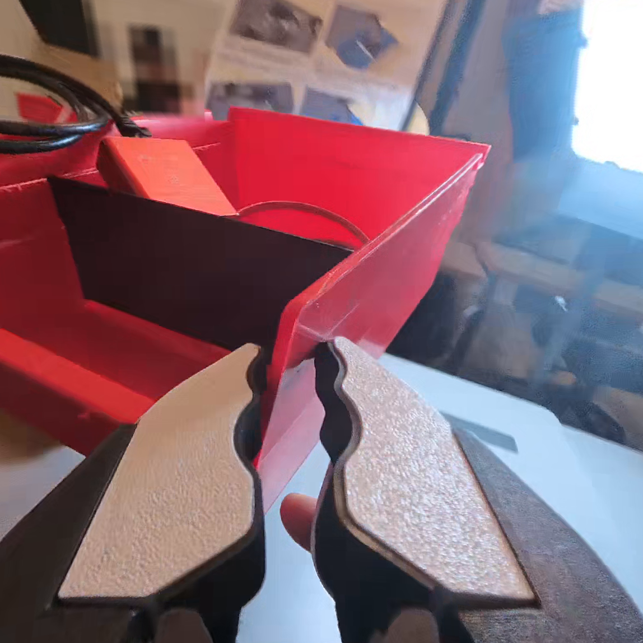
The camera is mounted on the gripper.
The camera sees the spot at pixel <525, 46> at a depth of 21.4 inches.
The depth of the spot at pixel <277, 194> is 15.0 inches.
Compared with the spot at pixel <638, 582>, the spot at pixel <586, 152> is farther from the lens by 9.5 inches.
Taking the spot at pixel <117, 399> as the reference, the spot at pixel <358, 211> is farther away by 8.8 inches.
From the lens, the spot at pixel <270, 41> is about 26.3 inches away.
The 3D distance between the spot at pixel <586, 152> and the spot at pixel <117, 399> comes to 28.9 inches.
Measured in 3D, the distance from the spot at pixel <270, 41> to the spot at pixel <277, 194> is 15.7 inches.
